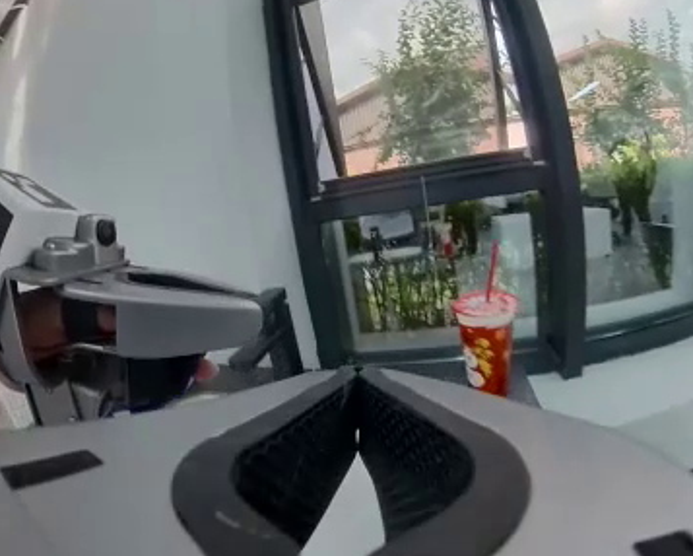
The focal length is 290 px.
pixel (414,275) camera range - 0.993 meters.
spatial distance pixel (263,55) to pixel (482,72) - 0.671 meters.
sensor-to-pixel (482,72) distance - 0.700 meters.
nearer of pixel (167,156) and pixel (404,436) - Pixel (404,436).
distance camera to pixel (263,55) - 0.693 meters.
